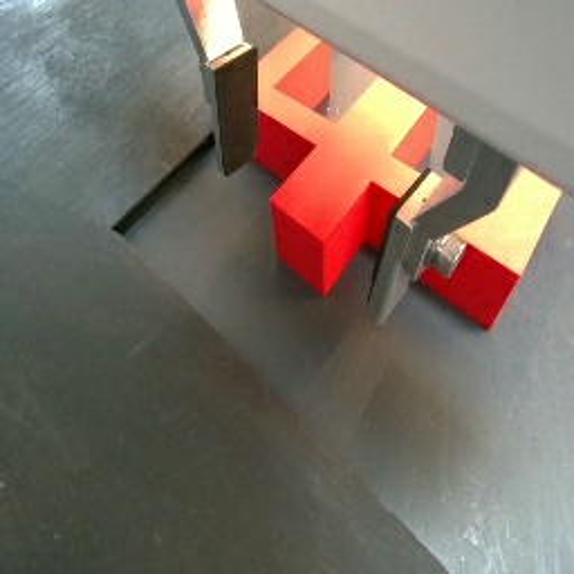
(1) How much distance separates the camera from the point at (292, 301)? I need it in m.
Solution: 0.164
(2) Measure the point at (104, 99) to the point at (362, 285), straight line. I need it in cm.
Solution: 15.3
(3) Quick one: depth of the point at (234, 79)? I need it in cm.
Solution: 13.9
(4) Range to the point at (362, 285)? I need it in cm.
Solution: 16.4
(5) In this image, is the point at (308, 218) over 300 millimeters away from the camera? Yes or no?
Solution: No
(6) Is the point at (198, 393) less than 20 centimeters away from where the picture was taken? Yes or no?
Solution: Yes
